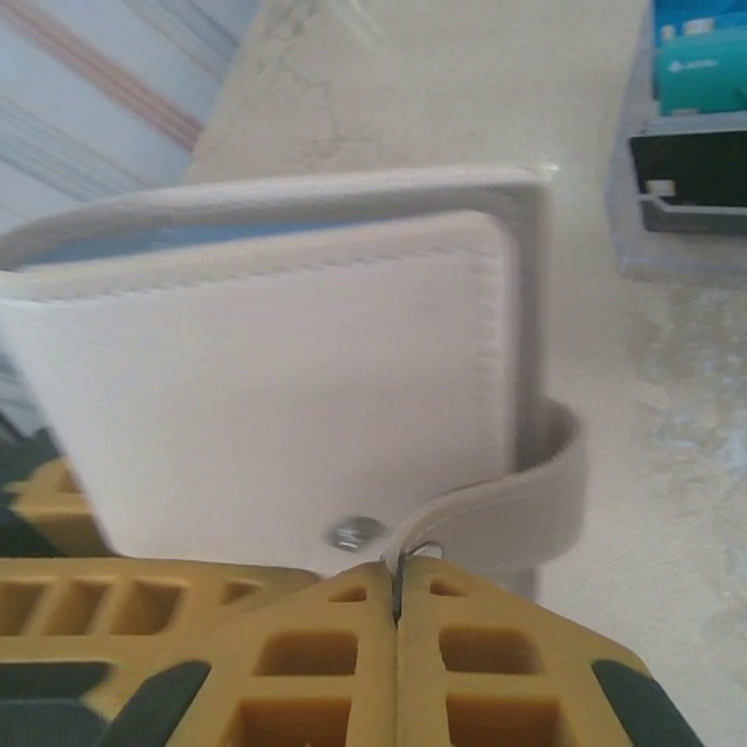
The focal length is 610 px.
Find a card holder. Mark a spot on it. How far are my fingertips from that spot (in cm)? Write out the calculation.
Where the fingertips would meet: at (402, 590), depth ~ 9.4 cm
Card holder: at (271, 366), depth ~ 7.9 cm
Forward = object depth - fingertip depth = 7.9 - 9.4 = -1.5 cm
Right of the fingertips ~ -1.7 cm
Down from the fingertips ~ -3.4 cm
Distance = sqrt(forward**2 + right**2 + down**2) = sqrt((-1.5)**2 + (-1.7)**2 + (-3.4)**2) = 4.1 cm
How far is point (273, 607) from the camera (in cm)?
7.5
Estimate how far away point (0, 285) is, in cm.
7.2
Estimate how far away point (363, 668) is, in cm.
6.3
